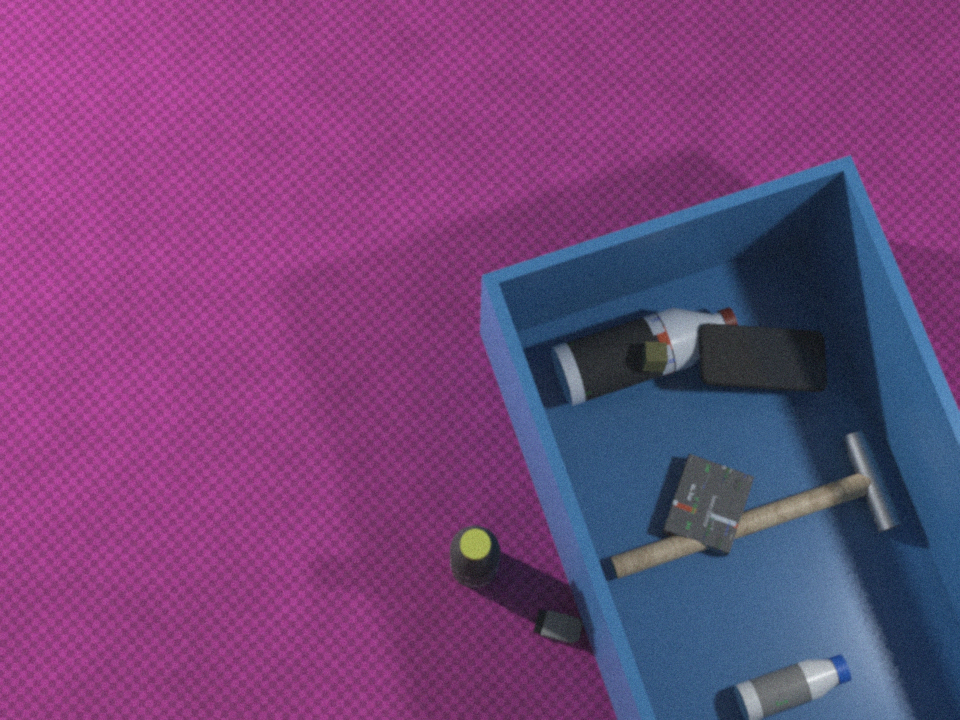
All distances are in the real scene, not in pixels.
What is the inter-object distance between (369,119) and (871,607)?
793mm

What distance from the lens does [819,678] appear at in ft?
5.754

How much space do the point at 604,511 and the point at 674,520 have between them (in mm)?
79

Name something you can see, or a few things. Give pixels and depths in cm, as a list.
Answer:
- box [708, 504]: 181.5 cm
- bottle [474, 556]: 166.7 cm

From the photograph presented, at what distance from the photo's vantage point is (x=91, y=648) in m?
1.799

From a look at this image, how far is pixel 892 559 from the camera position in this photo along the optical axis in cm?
182.7

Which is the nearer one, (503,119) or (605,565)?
(605,565)

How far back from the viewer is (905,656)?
180.1cm

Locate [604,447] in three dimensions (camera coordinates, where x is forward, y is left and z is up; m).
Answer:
(1.856, -0.138, -0.097)

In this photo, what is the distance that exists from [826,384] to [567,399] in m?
0.284

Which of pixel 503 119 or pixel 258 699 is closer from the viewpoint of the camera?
pixel 258 699

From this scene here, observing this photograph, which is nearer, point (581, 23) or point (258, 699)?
point (258, 699)

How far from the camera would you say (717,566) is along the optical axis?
5.984 feet

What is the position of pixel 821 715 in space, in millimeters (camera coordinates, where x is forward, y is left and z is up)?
(1785, -365, -380)

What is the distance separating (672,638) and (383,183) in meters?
0.612

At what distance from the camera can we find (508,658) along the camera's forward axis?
1800 millimetres

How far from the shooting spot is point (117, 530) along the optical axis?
6.008ft

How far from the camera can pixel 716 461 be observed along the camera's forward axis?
1.853m
